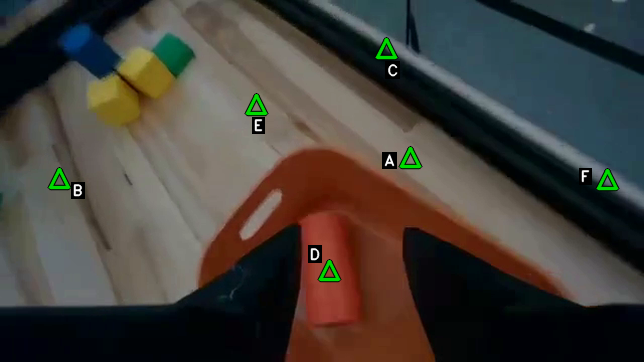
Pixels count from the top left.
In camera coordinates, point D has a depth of 7.4 in.
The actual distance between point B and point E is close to 8.4 in.
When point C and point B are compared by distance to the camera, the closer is point C.
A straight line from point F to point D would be 6.5 in long.
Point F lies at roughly 7.2 in from the camera.
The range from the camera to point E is 11.6 in.
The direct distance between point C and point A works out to 3.8 in.
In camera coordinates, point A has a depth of 9.2 in.
